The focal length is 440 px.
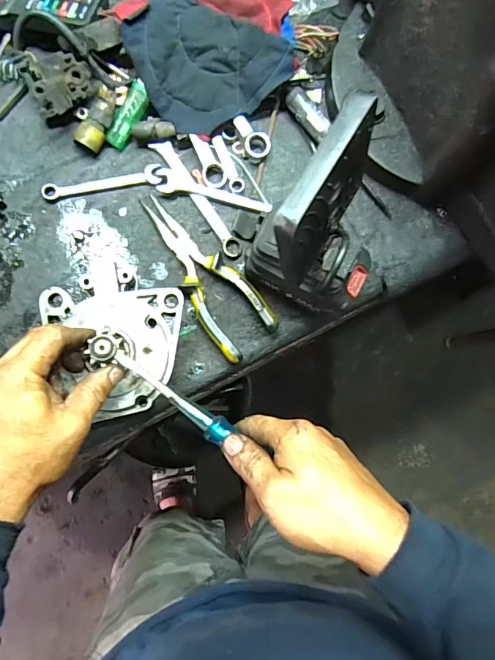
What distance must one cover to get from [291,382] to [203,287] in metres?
0.867

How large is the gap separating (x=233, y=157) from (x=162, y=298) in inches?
7.42

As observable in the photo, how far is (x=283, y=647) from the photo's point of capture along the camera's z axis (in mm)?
280

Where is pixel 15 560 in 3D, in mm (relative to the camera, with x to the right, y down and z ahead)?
(-626, 622, 1189)

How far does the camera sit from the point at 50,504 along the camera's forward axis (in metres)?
1.207

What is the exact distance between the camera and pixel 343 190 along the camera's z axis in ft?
1.012

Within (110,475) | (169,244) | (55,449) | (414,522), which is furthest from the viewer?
(110,475)

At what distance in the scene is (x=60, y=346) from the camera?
335 mm

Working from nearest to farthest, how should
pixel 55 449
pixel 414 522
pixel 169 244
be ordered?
1. pixel 414 522
2. pixel 55 449
3. pixel 169 244

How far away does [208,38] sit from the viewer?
461 millimetres

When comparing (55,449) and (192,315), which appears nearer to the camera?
(55,449)

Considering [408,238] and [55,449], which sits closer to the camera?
[55,449]

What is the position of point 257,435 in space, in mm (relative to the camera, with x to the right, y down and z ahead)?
(8, 81, 338)

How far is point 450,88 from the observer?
0.382 meters

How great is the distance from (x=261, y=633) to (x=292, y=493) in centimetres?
10.2

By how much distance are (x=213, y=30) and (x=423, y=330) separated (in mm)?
1027

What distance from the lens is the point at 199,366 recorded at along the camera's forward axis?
47.0 centimetres

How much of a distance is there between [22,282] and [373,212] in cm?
39.0

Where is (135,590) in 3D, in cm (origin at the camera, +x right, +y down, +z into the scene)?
(-13.1, 30.4, 51.4)

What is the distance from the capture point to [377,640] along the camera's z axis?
296 millimetres

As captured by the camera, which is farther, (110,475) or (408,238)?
(110,475)

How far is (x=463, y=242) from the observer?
0.491 metres

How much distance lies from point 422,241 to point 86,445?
1.402ft
